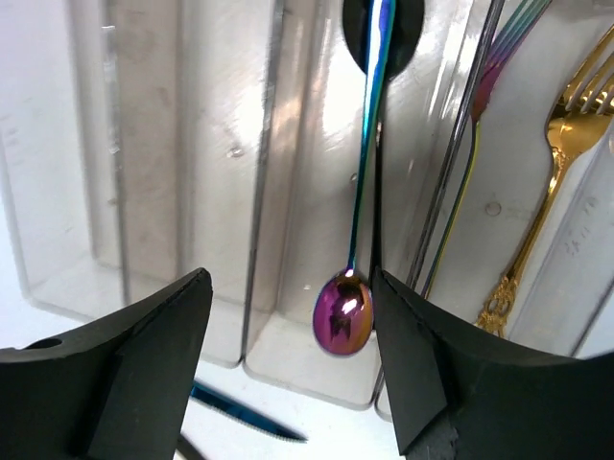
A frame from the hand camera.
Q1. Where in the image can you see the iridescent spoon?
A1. (342, 312)

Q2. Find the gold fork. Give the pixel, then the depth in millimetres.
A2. (573, 136), 185 mm

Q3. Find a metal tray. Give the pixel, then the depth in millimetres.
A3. There isn't a metal tray in this view.

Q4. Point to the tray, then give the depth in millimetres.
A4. (261, 192), 243 mm

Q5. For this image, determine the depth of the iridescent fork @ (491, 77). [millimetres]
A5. I'd say 186 mm.

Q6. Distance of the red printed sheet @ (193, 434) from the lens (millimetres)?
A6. This image doesn't seem to have a red printed sheet in it.

